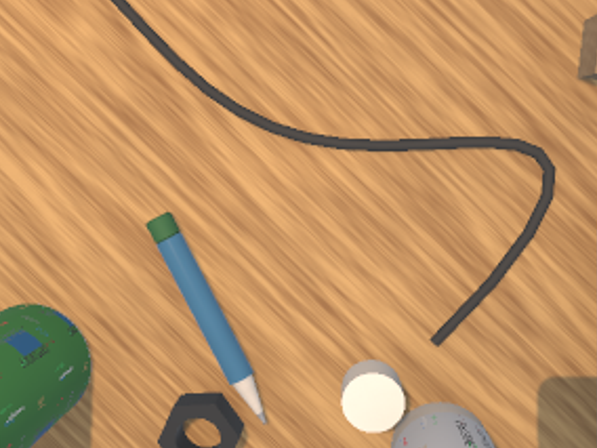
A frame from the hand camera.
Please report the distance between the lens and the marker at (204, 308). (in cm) 37.4 cm or so.
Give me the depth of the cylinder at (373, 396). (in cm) It's 36.3 cm away.
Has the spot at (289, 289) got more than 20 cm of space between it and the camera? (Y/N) Y
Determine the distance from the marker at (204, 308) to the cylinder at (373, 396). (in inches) Looks like 3.8 in.
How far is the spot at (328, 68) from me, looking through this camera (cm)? Approximately 37.3 cm.
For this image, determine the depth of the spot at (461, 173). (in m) 0.374 m, roughly.
